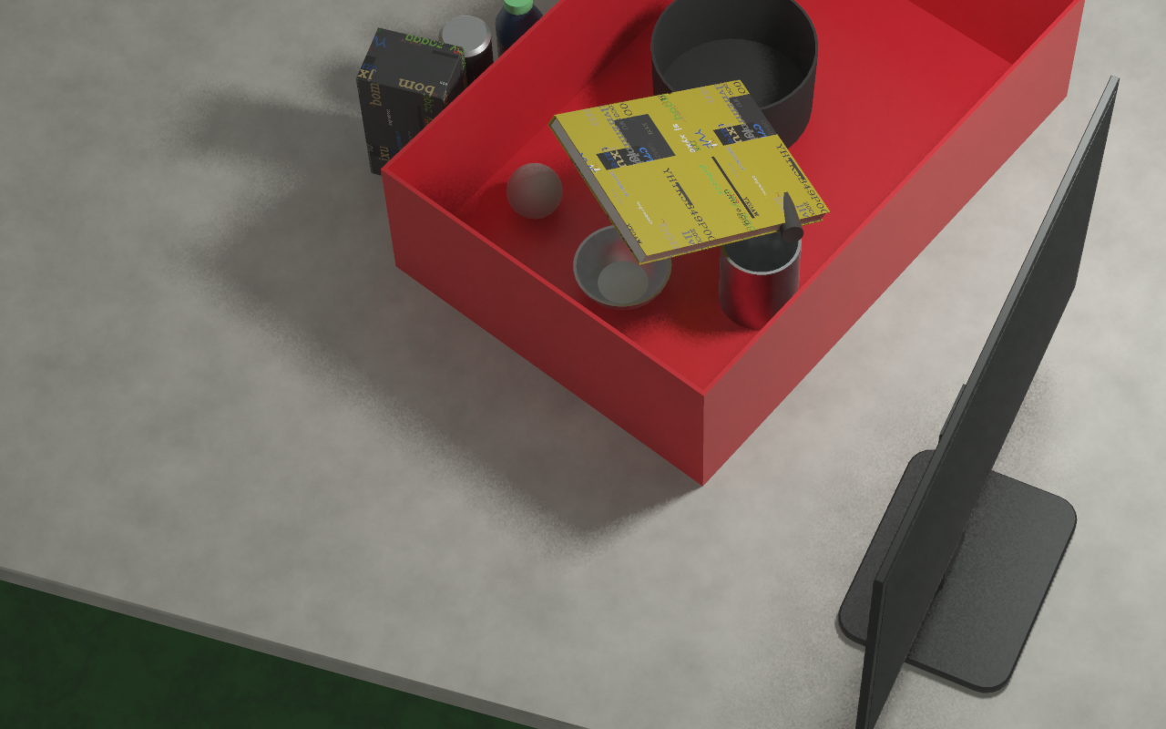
**Question:** From where this photo was taken, how far away is the pot at (747, 55)? In centimeters, please.
**Answer:** The depth is 301cm.

**Question:** What's the depth to the mug at (758, 278)? In centimeters, please.
**Answer:** Somewhere near 276cm.

**Question:** From the camera, how far is the bowl at (617, 272)? In centimeters, please.
**Answer:** About 288cm.

**Question:** Camera-to-point (156, 438) range? In centimeters, please.
**Answer:** About 280cm from the camera.

**Question:** What's the depth to the book at (686, 169)? In centimeters, please.
**Answer:** Maybe 274cm.

**Question:** What's the camera depth reading for point (981, 18)? In centimeters, please.
**Answer:** It's about 299cm away.

**Question:** What's the z-distance of point (1158, 368) from the camera? In centimeters, please.
**Answer:** Maybe 281cm.

